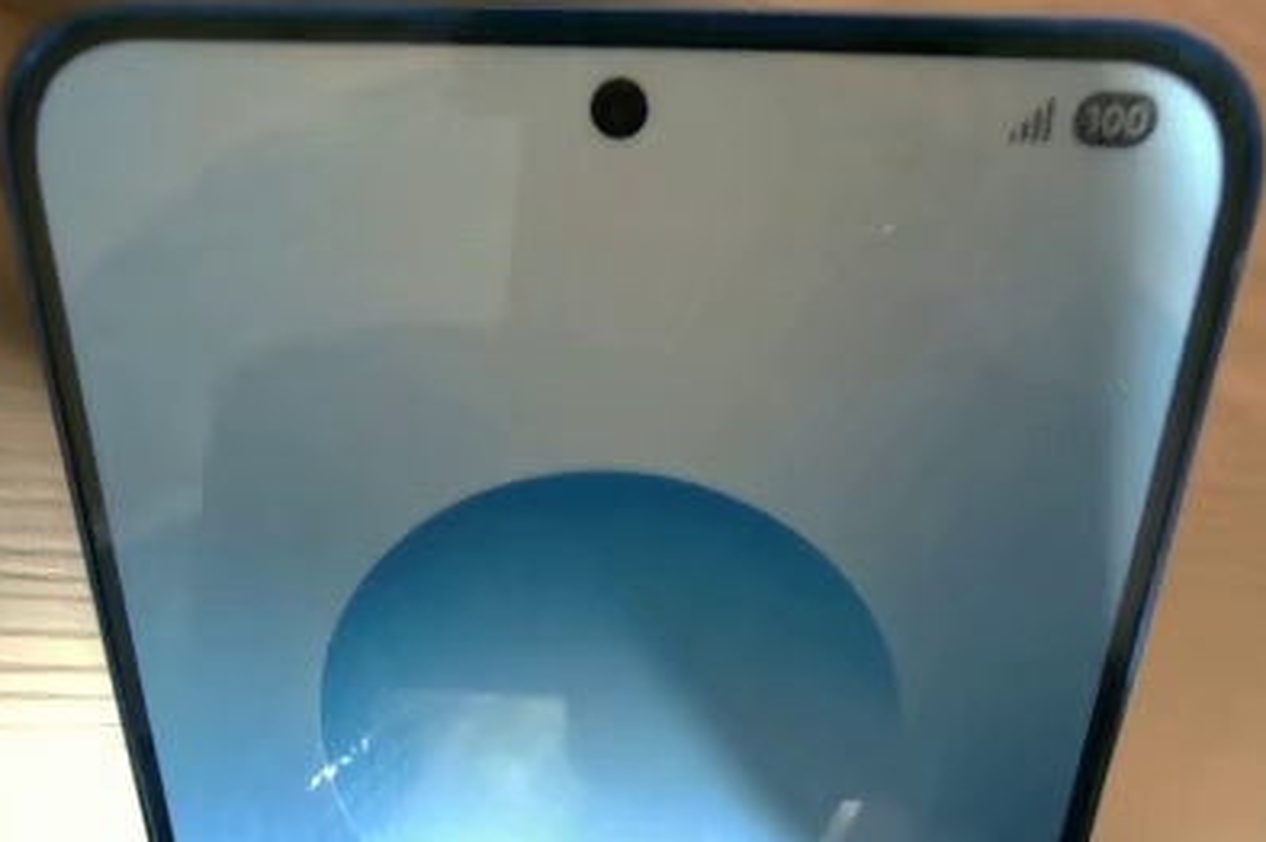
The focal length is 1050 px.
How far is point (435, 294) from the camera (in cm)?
6.7
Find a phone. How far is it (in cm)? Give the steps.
Pixel: (631, 342)
Endpoints: (91, 562), (1154, 578)
Size in pixels = √((1154 − 91)² + (578 − 562)²) = 1063 px
Physical size ≈ 7.5 cm
Depth = focal length × physical size ÷ size in pixels = 1050 × 7.5 ÷ 1063 = 7.4 cm
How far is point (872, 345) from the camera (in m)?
0.07
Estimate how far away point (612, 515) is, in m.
0.07
